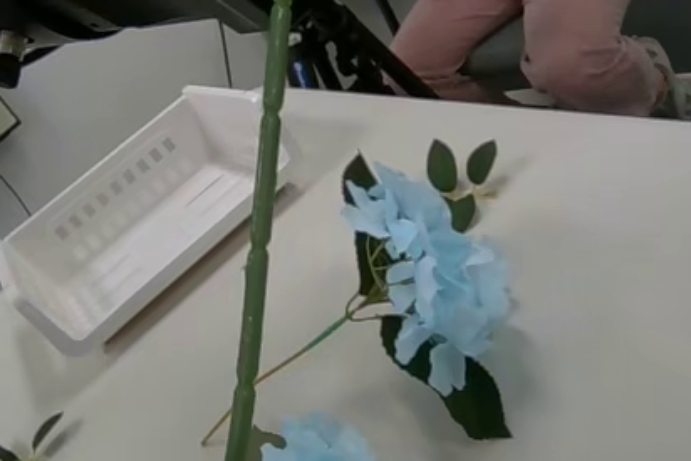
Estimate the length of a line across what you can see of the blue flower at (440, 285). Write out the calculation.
Physical size ≈ 13.1 cm
Endpoints: (401, 175), (466, 357)
Size in the image = √((466 − 401)² + (357 − 175)²) = 193 px
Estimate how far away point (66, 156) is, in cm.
243.1
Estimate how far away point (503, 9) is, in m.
1.509
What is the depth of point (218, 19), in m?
0.235
